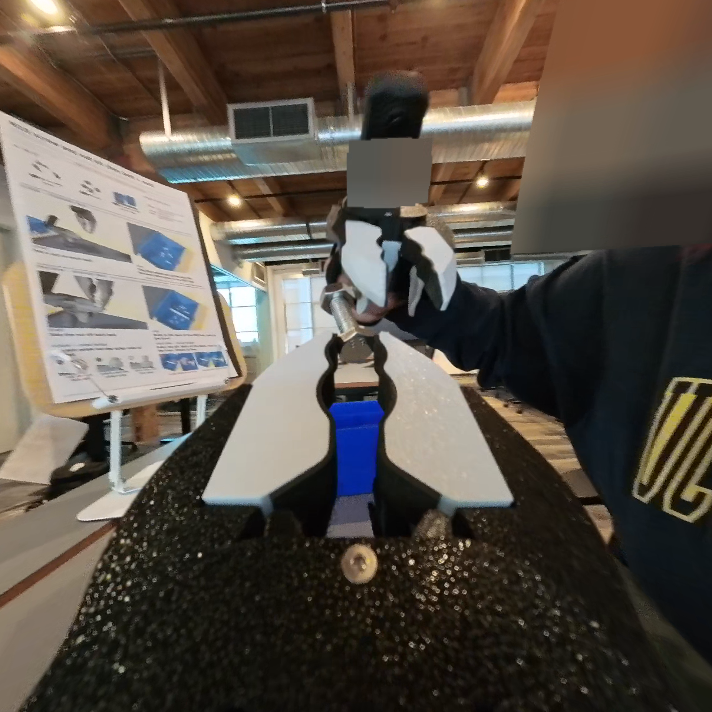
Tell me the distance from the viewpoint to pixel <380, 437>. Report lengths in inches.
3.1 in
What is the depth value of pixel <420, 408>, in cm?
8.7 cm
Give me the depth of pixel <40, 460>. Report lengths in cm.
203.1 cm
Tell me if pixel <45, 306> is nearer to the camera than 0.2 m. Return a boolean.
False
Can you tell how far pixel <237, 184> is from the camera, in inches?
161.7 in
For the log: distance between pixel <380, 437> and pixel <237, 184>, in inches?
195.2 in
